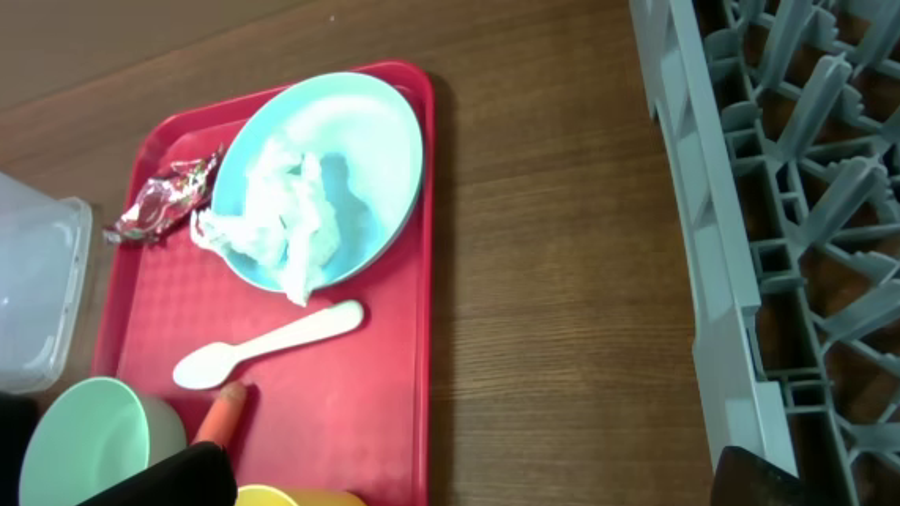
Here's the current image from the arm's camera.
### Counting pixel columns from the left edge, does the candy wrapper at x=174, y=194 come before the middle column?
Yes.

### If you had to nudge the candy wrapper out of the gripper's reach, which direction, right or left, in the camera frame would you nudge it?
Left.

